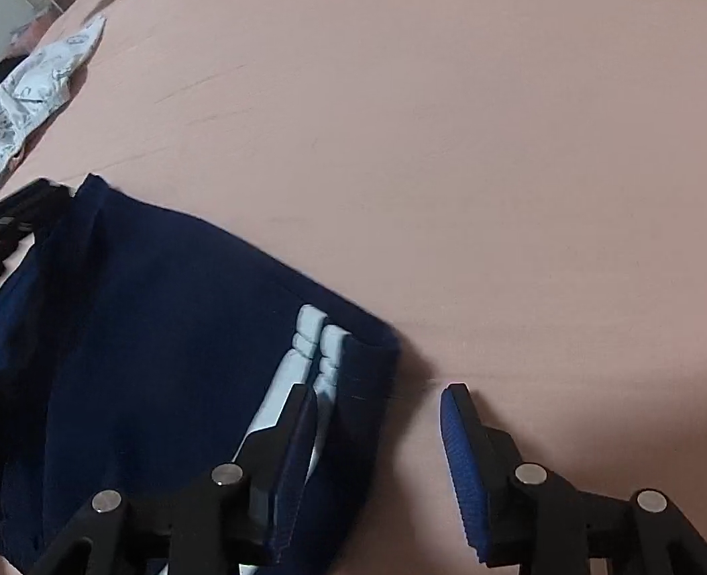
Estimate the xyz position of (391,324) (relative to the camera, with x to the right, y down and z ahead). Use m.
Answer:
(0.014, 0.013, 0.152)

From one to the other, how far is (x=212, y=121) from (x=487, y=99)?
6.76 inches

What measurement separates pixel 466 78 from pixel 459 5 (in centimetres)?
7.7

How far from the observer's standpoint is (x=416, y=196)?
0.552 ft

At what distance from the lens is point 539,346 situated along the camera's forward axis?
0.129 meters

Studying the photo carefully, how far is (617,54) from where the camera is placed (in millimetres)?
158

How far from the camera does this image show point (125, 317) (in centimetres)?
19.6

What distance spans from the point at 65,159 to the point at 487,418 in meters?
0.439

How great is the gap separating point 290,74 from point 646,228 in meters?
0.216

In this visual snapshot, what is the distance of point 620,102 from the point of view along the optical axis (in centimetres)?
14.8

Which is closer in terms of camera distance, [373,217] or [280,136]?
[373,217]

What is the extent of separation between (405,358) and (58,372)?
8.10 inches

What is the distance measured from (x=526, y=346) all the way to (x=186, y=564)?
0.118 m

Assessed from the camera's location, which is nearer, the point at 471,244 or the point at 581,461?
the point at 581,461

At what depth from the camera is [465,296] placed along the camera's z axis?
0.145 meters

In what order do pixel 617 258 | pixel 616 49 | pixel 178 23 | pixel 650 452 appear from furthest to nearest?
pixel 178 23
pixel 616 49
pixel 617 258
pixel 650 452

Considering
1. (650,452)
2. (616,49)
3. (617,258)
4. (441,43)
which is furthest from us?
(441,43)

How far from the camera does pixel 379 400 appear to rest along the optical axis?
136 millimetres

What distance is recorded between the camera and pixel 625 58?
15.5cm

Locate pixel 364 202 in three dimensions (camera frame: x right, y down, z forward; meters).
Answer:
(0.005, -0.036, 0.176)

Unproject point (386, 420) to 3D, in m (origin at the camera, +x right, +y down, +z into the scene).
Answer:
(0.011, 0.046, 0.140)

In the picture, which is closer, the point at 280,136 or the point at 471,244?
the point at 471,244

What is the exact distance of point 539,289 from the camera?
5.34 inches
